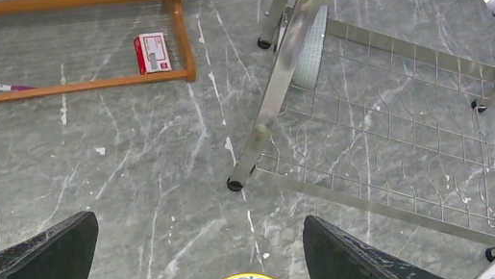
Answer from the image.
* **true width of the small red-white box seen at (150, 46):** 4.6 centimeters.
